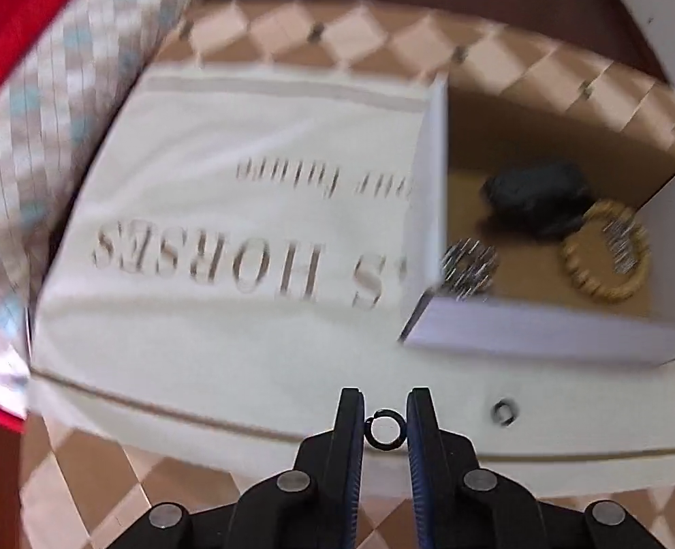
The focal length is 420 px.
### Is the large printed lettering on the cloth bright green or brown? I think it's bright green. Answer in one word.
Brown.

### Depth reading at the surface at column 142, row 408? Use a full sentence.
The depth of the surface at column 142, row 408 is 19.4 cm.

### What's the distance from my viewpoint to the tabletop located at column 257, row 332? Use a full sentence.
The depth of the tabletop located at column 257, row 332 is 21.2 cm.

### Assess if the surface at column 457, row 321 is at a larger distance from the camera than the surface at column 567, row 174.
no

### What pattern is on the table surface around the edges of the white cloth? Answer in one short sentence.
It has a pattern of tan and cream diamonds.

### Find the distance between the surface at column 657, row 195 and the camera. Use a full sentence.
The distance between the lens and the surface at column 657, row 195 is 22.5 cm.

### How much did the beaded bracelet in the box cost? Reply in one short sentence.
I can't tell what the bracelet cost from a photo.

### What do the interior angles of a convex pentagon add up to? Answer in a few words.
540 degrees

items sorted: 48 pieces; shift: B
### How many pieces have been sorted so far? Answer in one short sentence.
So far, 48 pieces have been sorted.

